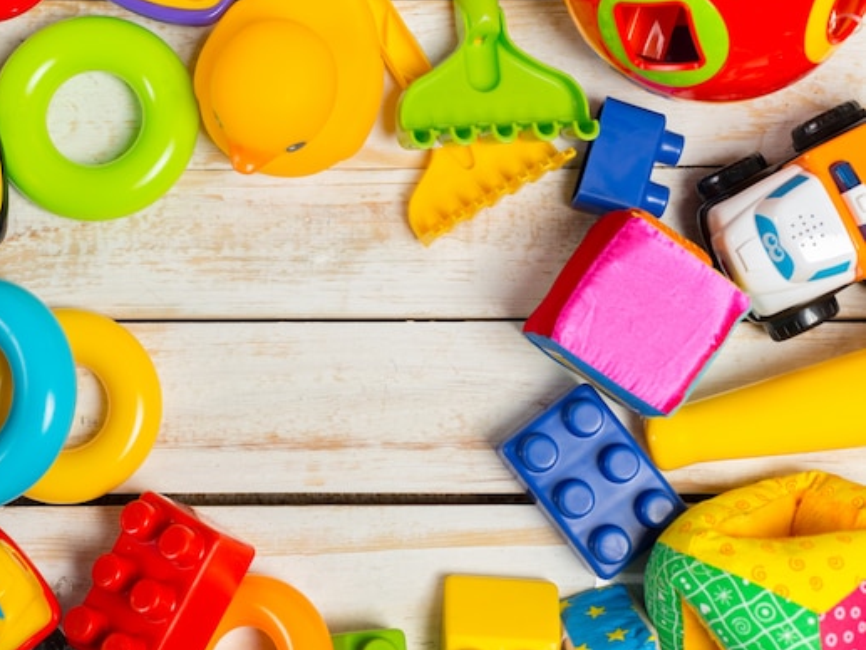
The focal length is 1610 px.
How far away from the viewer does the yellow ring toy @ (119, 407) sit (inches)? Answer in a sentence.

From where the picture was taken, the yellow ring toy @ (119, 407) is about 26.1 inches away.

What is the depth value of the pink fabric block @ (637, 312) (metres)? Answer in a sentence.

The pink fabric block @ (637, 312) sits 0.635 metres from the camera.

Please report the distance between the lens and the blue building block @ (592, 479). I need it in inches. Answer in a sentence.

From the lens, the blue building block @ (592, 479) is about 26.3 inches away.

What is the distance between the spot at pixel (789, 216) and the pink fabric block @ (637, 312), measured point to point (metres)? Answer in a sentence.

The actual distance between the spot at pixel (789, 216) and the pink fabric block @ (637, 312) is close to 0.071 metres.

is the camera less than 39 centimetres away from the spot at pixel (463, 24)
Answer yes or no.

no

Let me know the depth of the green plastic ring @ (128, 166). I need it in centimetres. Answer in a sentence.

The distance between the lens and the green plastic ring @ (128, 166) is 66.4 centimetres.

